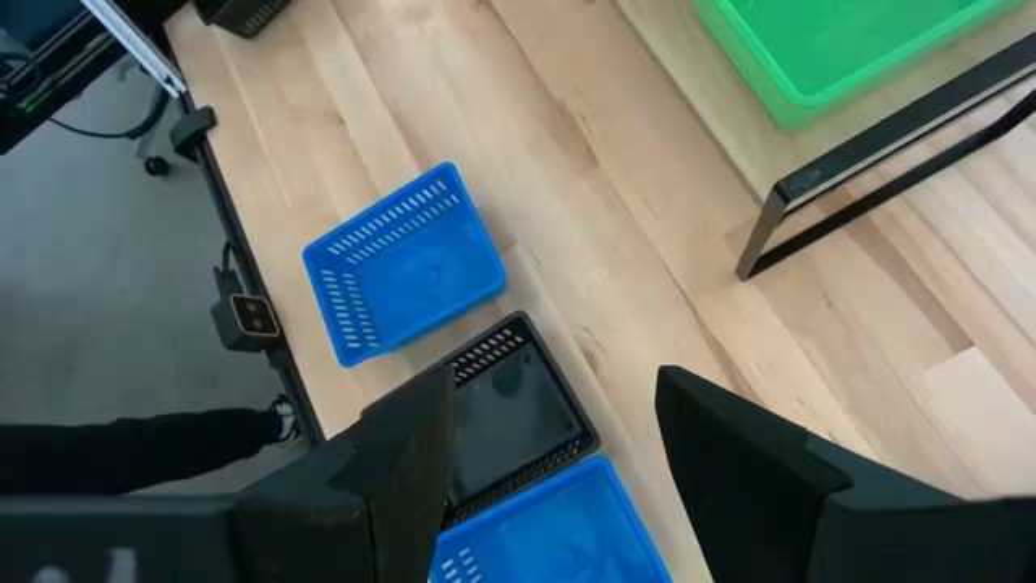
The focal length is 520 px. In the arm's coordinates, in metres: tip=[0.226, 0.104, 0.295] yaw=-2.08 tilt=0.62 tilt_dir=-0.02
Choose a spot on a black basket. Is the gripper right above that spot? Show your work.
Black basket: at (510, 407)
Spot straight below the gripper: (658, 389)
Offset right in the image ≈ -0.118 m
Offset up in the image ≈ -0.014 m
Image right, in the arm's axes = (cos(yaw), sin(yaw)) = (cos(-2.08), sin(-2.08)) = (-0.487, -0.873)
Image up, in the arm's axes = (-sin(yaw), cos(yaw)) = (0.873, -0.487)
Move = offset right × image right + offset up × image up = -0.118 × (-0.487, -0.873) + (-0.014) × (0.873, -0.487) = (0.045, 0.110) m
Goal = tip + move = (0.226, 0.104) + (0.045, 0.110) = (0.271, 0.214) m
Distance to move = √(0.045² + 0.110²) = 0.119 m
Lined up (within 0.02 m)? 0.119 ≥ 0.02, so no
